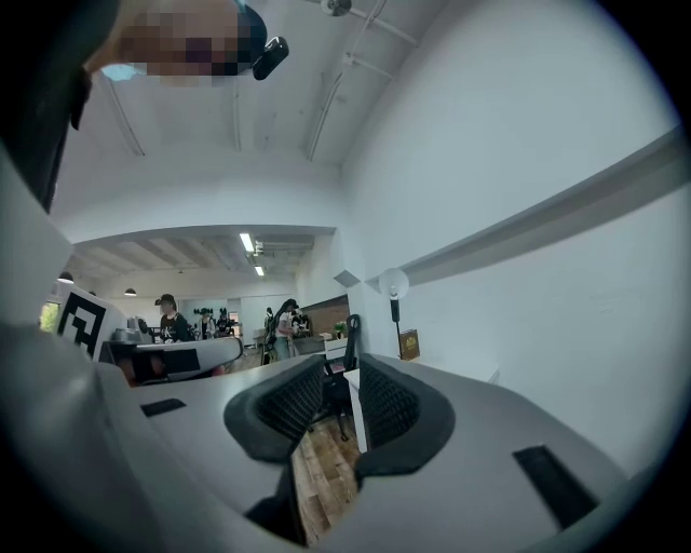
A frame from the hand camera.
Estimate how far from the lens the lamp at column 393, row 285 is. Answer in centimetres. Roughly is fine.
77 centimetres from the camera.
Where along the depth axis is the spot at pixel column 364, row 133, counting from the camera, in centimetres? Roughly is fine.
Roughly 142 centimetres from the viewpoint.
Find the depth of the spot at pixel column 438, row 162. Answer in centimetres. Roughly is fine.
Roughly 76 centimetres.
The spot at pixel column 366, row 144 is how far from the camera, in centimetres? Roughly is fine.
141 centimetres, roughly.
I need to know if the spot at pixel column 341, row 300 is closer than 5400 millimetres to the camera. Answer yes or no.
yes
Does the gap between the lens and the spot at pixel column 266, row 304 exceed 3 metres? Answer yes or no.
yes
